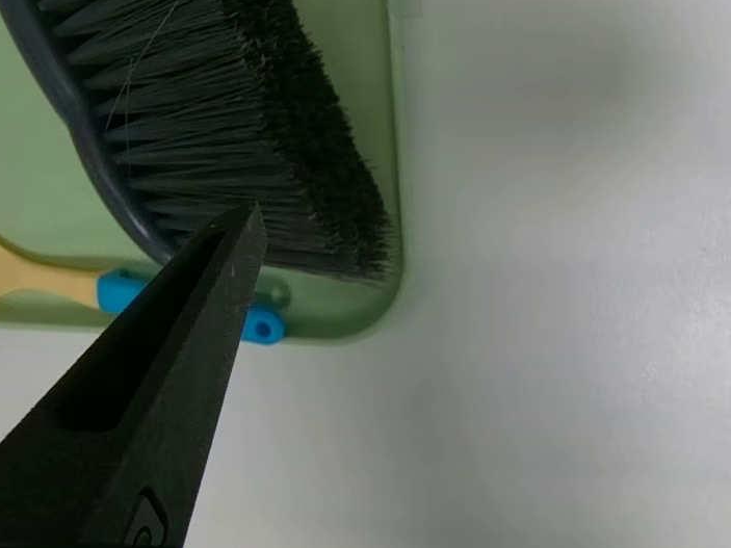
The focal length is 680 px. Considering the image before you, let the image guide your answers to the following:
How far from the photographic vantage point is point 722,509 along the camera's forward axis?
0.231 metres

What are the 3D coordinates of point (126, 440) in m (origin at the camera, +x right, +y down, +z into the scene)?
(-0.026, 0.019, 0.080)

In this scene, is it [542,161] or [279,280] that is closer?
[542,161]

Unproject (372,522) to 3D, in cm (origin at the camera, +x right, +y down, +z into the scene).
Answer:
(0.4, 10.2, 28.1)

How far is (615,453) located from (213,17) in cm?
19.5

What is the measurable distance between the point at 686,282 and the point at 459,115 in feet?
0.310

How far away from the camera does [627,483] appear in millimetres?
240

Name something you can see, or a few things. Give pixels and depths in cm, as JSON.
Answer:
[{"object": "desk", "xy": [674, 87], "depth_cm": 20.0}]

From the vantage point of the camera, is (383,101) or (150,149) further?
(383,101)

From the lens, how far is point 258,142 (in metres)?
0.185

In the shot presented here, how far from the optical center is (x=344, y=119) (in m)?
0.232

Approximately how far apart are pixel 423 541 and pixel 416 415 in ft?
0.187

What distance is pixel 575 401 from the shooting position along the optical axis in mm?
238

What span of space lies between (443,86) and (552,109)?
0.121ft

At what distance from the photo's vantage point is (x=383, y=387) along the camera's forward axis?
0.858 feet

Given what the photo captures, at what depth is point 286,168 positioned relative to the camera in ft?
0.613

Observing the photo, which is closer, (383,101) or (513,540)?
(383,101)

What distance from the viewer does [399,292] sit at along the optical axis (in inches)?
9.63
